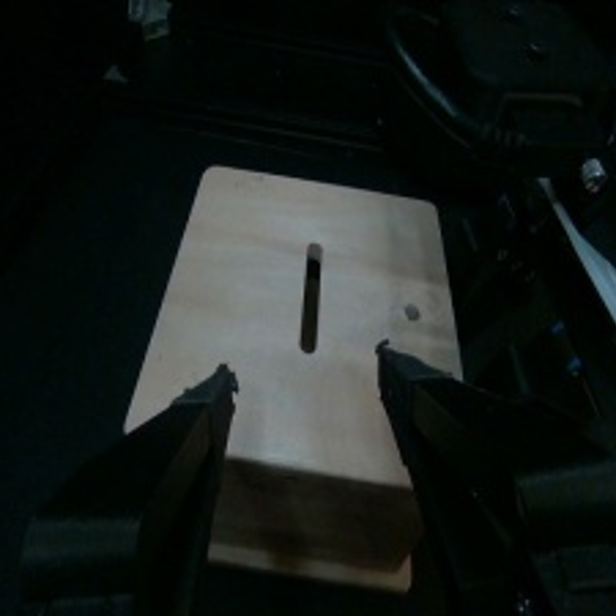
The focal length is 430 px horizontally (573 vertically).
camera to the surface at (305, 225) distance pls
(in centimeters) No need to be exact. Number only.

25

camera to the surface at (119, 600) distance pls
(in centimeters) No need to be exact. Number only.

7

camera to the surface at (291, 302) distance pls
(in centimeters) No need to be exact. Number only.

22

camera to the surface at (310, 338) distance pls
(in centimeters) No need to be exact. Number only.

22

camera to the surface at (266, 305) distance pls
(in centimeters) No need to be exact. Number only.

22

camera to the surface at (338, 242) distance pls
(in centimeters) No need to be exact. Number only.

25

